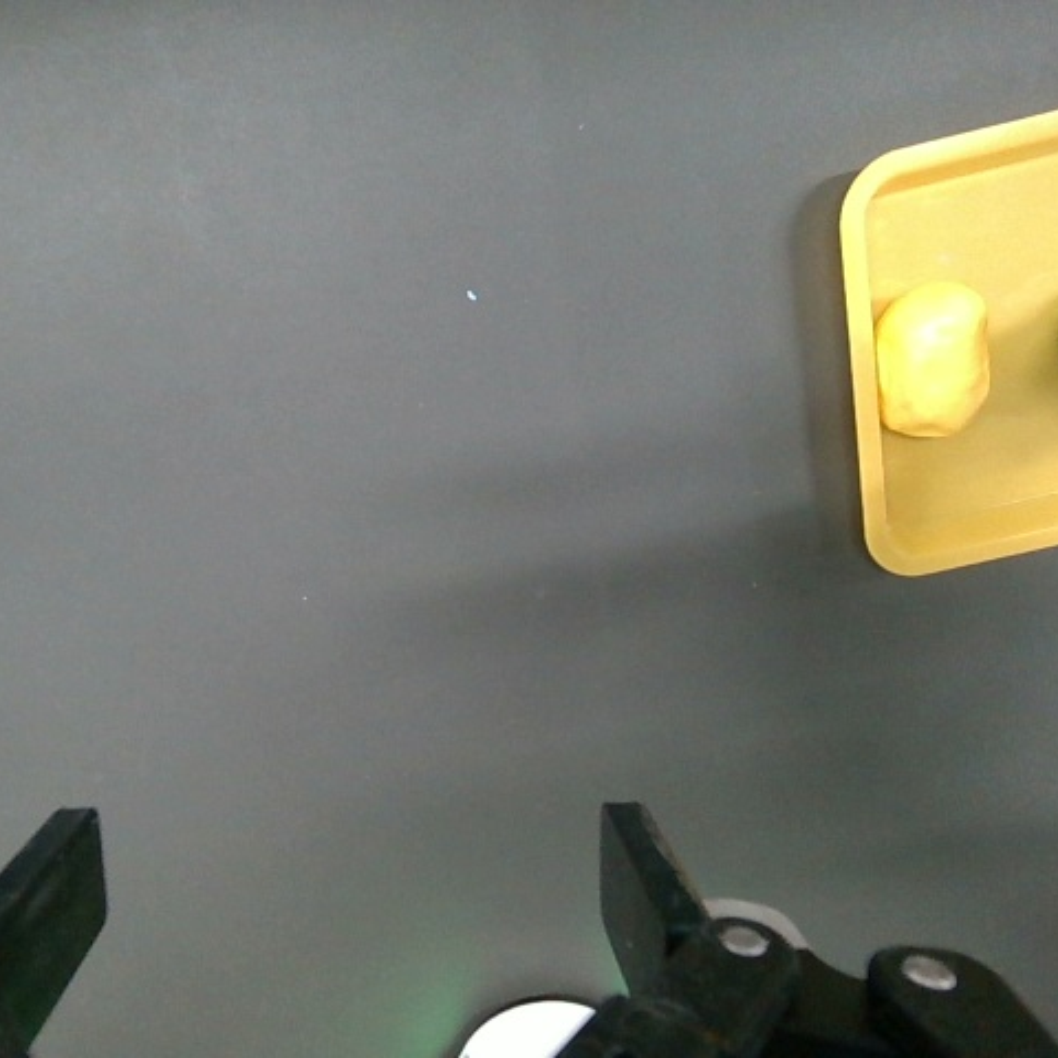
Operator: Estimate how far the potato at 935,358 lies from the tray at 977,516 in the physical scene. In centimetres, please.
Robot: 13.7 cm
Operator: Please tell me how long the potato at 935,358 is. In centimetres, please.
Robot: 9.2 cm
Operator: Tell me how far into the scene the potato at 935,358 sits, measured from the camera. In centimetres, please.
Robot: 49.3 cm
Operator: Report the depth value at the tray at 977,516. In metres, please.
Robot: 0.565 m
